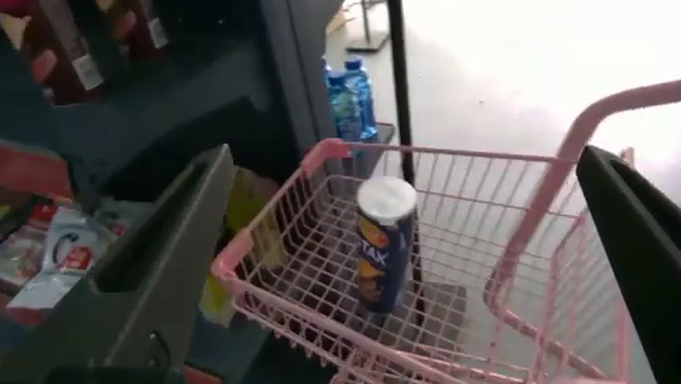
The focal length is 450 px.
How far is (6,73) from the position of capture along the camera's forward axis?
617 mm

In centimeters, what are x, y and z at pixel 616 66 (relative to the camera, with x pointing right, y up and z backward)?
(140.3, 63.9, -217.0)

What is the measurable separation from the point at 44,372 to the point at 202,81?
50.6 centimetres

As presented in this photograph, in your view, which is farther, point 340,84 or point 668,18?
point 668,18

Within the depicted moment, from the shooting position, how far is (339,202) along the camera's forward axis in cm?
81.9

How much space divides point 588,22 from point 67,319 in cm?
308.2

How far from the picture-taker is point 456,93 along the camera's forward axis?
2.24 meters

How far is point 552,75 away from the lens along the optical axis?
7.201 feet

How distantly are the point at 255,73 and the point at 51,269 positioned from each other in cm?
57.1

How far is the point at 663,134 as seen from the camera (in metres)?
1.74

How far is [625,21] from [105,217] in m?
2.84

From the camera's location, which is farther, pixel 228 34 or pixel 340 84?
pixel 340 84

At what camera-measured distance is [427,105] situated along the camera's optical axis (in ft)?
7.24

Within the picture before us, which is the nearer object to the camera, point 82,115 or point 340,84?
point 82,115

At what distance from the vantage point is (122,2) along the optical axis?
52.9 cm

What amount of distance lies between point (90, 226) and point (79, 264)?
0.08 m

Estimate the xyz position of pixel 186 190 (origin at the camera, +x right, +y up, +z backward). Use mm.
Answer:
(-36, 0, -106)

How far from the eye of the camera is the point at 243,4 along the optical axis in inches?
23.09

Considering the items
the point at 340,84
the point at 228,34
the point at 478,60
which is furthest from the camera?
the point at 478,60

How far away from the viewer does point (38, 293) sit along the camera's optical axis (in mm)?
826

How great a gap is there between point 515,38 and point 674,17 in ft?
3.05

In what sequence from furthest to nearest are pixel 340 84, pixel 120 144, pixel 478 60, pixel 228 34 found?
1. pixel 478 60
2. pixel 340 84
3. pixel 228 34
4. pixel 120 144

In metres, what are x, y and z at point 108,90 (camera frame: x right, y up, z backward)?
(-0.262, 0.114, -0.517)
